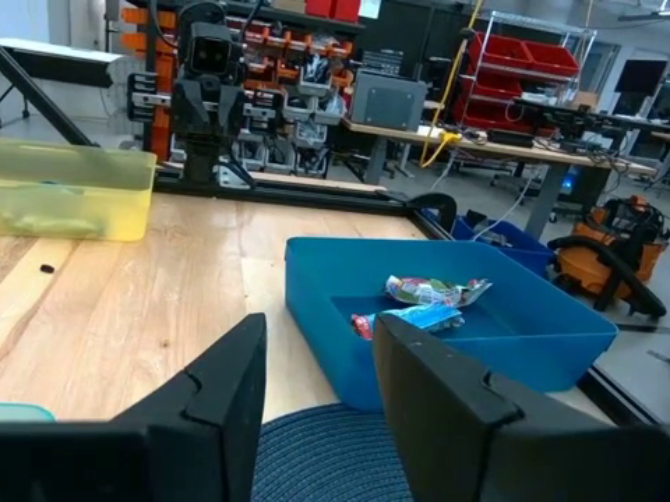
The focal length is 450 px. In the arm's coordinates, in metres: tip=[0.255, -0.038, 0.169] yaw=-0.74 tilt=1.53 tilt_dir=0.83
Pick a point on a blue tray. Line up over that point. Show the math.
Blue tray: at (543, 357)
Spot straight below the gripper: below the image
Offset right in the image ≈ 0.223 m
Offset up in the image ≈ 0.209 m
Image right, in the arm's axes = (cos(yaw), sin(yaw)) = (cos(-0.74), sin(-0.74)) = (0.738, -0.674)
Image up, in the arm's axes = (-sin(yaw), cos(yaw)) = (0.674, 0.738)
Move = offset right × image right + offset up × image up = 0.223 × (0.738, -0.674) + 0.209 × (0.674, 0.738) = (0.305, 0.004) m
Target = tip + move = (0.255, -0.038) + (0.305, 0.004) = (0.560, -0.034) m
Length of the move = √(0.305² + 0.004²) = 0.305 m
Lined up before the move (within 0.02 m)? 0.305 ≥ 0.02, so no
